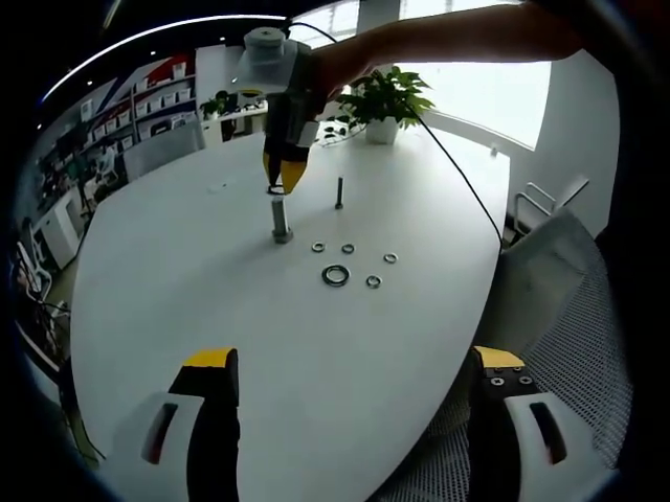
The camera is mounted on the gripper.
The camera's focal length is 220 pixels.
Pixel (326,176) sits 0.518 meters from the camera.
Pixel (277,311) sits 0.231 meters from the camera.
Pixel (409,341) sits 0.213 meters from the camera.
